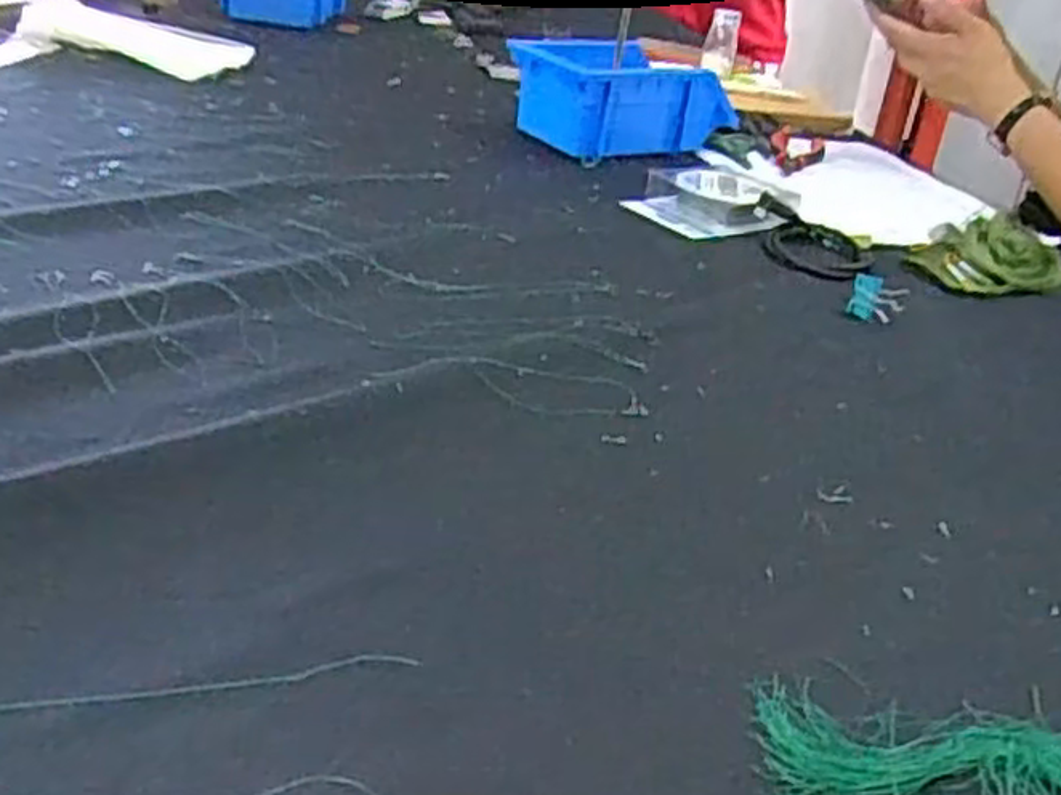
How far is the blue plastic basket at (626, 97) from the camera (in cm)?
98.5
